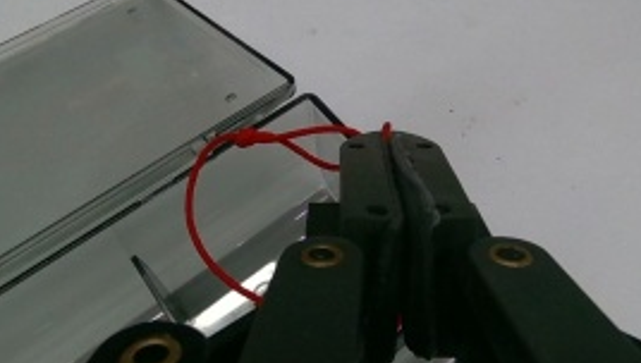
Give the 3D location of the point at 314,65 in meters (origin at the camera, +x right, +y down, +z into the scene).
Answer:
(-0.002, -0.046, 0.205)

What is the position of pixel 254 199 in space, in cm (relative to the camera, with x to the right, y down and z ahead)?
(-2.1, 0.6, 17.2)

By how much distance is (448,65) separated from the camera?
200 millimetres

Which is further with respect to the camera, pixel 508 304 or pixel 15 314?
pixel 15 314

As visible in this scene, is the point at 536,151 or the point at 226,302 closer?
the point at 226,302

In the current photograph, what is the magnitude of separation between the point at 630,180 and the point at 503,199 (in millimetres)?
45

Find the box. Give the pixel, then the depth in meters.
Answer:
(22, 146), 0.194 meters

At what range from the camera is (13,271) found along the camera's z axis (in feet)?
0.411

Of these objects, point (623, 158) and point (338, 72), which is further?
point (338, 72)

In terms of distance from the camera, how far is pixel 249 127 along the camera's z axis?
0.140m

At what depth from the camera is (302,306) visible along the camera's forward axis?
0.065 m

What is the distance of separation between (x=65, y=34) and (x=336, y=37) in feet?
0.369

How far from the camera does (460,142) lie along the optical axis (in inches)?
7.22

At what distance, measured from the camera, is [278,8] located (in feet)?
0.727

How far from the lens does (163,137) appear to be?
0.190 meters

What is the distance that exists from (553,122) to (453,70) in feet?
0.140

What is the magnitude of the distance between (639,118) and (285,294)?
0.567ft

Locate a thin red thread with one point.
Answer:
(192, 197)

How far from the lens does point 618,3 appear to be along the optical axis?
0.691 feet
